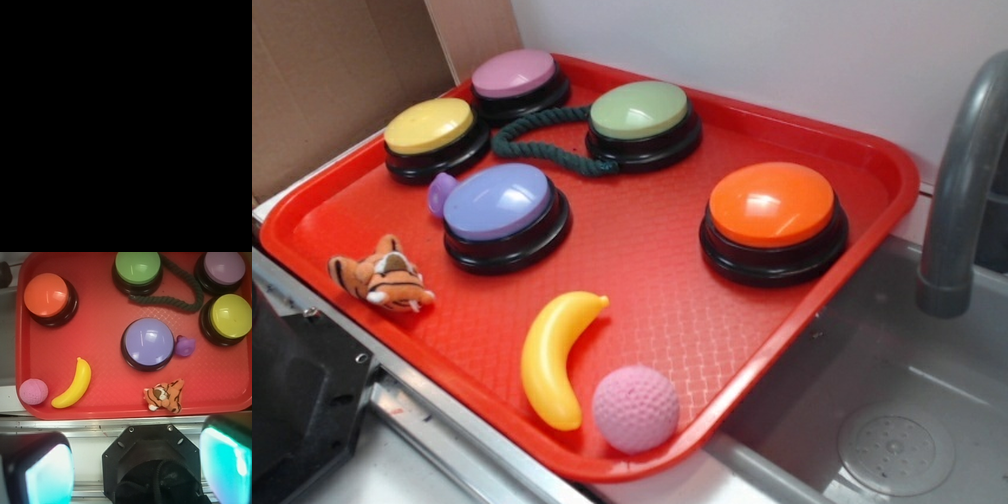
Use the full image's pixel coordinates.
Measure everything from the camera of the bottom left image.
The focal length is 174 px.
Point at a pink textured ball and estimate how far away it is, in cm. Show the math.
Pixel: (33, 390)
Opposite edges: (19, 391), (47, 391)
Size in pixels = 47 − 19 = 28 px
True size ≈ 4.1 cm
Depth = focal length × true size / size in pixels = 174 × 4.1 / 28 = 25.5 cm
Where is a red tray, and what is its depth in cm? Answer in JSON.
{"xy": [101, 365], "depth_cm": 28.8}
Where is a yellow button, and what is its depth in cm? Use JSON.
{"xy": [231, 316], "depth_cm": 26.9}
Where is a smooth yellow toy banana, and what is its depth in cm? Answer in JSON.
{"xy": [74, 384], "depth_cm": 26.2}
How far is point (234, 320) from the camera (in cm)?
27.0
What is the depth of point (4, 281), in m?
0.293
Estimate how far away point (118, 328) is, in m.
0.290
